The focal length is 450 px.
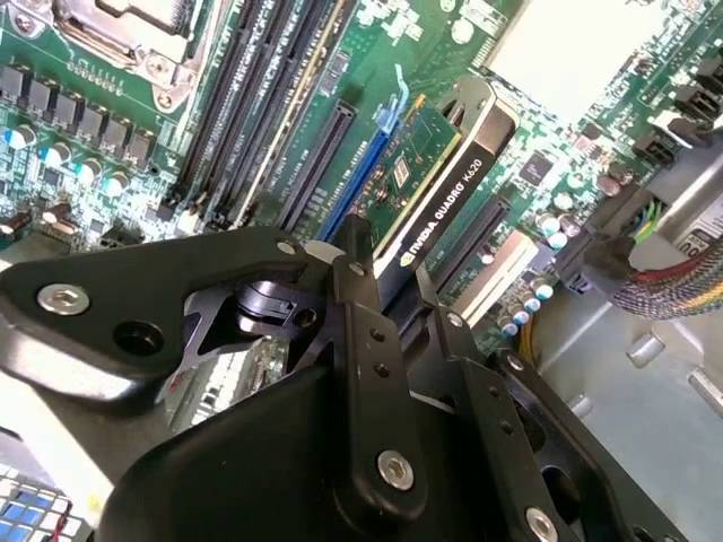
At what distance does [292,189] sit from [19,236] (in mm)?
132

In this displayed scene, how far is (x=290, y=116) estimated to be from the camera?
0.615 ft

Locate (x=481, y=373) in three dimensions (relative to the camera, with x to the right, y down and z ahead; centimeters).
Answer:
(2.7, 2.3, 9.9)

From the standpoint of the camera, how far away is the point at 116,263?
0.251 feet

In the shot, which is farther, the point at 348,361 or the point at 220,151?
the point at 220,151

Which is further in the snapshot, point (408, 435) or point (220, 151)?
point (220, 151)

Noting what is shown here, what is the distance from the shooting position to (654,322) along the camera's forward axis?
178 mm

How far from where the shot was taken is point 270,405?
0.237 feet

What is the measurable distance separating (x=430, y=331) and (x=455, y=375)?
2.6 centimetres

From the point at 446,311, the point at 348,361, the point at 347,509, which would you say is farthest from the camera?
the point at 446,311

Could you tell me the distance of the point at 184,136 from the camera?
0.19 metres

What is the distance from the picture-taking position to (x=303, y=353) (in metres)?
0.11

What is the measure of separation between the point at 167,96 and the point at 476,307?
16.9 centimetres

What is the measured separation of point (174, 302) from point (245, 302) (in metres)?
0.03

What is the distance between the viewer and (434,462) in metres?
0.08

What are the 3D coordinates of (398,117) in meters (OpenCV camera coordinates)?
(0.016, -0.064, 0.189)

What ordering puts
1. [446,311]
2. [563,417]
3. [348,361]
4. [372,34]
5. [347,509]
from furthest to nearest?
1. [372,34]
2. [446,311]
3. [563,417]
4. [348,361]
5. [347,509]

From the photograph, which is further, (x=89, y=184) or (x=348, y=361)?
(x=89, y=184)

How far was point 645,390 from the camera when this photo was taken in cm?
17.0

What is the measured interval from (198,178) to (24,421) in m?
0.15

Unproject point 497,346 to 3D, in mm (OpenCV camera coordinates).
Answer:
(76, 42, 248)

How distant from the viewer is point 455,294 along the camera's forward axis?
231mm

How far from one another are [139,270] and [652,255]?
0.20 meters
